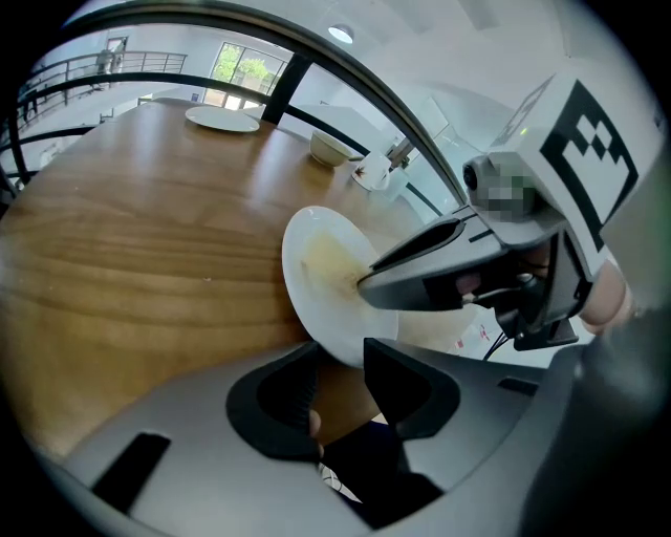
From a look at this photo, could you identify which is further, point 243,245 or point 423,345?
point 423,345

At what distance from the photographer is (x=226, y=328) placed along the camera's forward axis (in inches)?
3.27

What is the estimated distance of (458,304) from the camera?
0.246 feet

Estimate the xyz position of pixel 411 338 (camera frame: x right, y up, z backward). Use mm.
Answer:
(89, -88, -179)

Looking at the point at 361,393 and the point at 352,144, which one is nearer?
the point at 361,393

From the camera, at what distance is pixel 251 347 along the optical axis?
0.283 feet

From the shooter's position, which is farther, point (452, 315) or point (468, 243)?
point (452, 315)

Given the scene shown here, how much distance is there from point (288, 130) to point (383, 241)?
0.410m

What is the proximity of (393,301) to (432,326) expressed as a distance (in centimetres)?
17.6

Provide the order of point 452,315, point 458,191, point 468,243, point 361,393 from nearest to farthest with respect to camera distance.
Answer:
1. point 468,243
2. point 361,393
3. point 452,315
4. point 458,191

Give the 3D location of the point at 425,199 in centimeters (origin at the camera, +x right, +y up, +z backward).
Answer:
(54.9, 43.8, -90.6)

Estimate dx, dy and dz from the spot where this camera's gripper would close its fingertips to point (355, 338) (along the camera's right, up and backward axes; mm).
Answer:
(6, -8, -22)

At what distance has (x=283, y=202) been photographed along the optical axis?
0.580ft

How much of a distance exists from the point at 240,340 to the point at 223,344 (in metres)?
0.011

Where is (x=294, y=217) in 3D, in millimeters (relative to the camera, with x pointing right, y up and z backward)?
(-43, 48, -144)

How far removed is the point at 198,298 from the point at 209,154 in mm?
192

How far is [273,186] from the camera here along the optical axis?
182 mm

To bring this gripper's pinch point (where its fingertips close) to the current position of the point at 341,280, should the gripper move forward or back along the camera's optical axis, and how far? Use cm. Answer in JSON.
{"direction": "forward", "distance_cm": 4.4}

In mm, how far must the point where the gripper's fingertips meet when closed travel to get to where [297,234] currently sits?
100

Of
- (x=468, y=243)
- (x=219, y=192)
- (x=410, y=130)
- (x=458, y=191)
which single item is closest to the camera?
(x=468, y=243)

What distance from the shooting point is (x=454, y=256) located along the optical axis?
0.228 ft

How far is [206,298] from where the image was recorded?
8.4cm

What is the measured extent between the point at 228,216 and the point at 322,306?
0.382 feet

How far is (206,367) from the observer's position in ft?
0.212

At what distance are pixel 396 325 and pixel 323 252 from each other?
0.333ft

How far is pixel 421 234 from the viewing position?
0.400ft

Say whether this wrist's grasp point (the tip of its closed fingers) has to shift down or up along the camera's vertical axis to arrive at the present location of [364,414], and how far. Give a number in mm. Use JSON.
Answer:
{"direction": "down", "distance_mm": 63}
